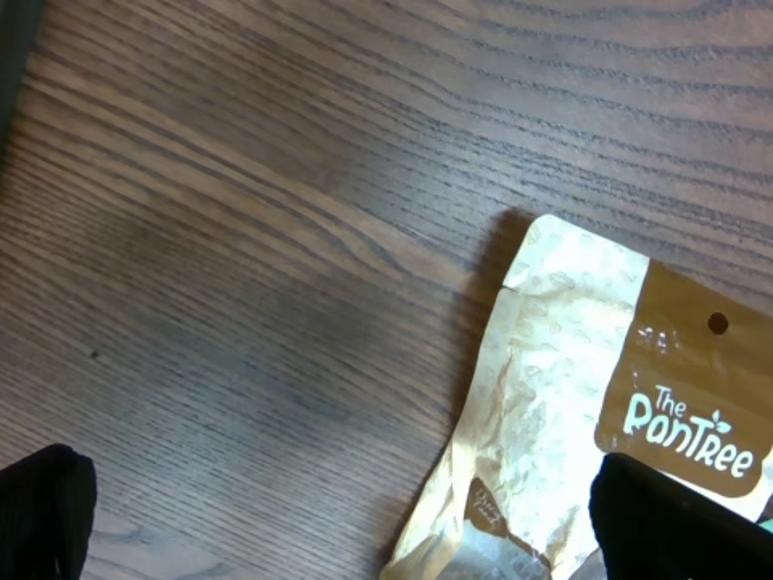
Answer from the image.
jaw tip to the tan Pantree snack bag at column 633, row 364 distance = 126 mm.
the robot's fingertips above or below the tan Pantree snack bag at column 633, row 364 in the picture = Below.
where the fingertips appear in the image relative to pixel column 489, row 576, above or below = Above.
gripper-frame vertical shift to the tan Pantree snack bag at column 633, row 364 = Down 26 mm.
